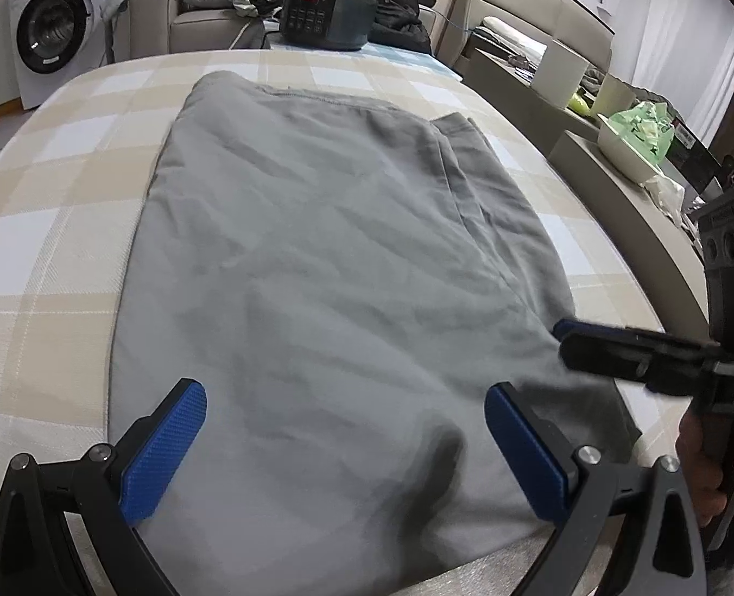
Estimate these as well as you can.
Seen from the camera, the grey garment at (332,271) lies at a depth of 18.6 centimetres.
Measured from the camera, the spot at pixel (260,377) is 14.2 centimetres away.
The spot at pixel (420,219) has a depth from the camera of 22.4 centimetres.
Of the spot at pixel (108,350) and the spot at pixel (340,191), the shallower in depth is the spot at pixel (108,350).
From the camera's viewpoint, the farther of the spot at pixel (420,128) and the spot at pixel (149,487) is the spot at pixel (420,128).
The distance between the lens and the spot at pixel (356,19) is 75.2 centimetres.
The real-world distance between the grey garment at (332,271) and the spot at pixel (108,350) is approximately 13.4 centimetres.
